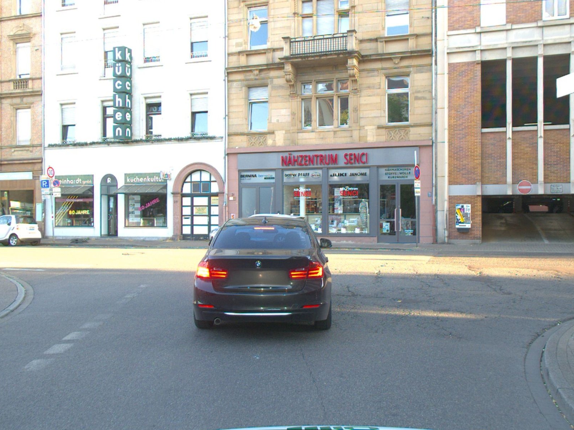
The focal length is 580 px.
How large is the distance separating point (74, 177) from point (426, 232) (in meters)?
20.1

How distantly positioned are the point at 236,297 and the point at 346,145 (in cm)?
2202

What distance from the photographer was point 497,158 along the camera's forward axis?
85.6 feet

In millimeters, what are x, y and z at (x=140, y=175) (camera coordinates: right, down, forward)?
(-8093, -2108, 32198)

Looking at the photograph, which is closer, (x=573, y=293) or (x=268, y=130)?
(x=573, y=293)

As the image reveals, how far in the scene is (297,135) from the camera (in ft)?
95.5

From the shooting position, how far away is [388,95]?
27.8m

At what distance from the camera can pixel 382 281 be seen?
1188cm

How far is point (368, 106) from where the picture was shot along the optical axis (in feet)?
91.6

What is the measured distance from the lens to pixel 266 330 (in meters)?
7.36

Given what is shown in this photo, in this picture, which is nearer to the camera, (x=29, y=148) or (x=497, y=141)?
(x=497, y=141)

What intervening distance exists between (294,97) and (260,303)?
922 inches

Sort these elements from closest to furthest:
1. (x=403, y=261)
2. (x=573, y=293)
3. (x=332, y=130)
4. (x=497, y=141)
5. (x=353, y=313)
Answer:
(x=353, y=313)
(x=573, y=293)
(x=403, y=261)
(x=497, y=141)
(x=332, y=130)

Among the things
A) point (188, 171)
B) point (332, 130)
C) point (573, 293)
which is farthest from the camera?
point (188, 171)

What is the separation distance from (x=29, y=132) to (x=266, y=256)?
32.4 metres

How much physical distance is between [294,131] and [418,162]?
6.34 m

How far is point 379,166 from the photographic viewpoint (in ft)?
91.0

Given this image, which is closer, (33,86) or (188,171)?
(188,171)

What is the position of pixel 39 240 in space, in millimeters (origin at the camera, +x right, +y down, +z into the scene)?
(-12991, 1281, 30767)

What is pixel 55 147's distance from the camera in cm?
3411

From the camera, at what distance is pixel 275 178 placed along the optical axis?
2961 cm

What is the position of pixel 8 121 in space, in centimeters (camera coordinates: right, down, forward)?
(-1670, -536, 3520)

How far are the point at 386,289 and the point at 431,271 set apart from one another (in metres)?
3.07
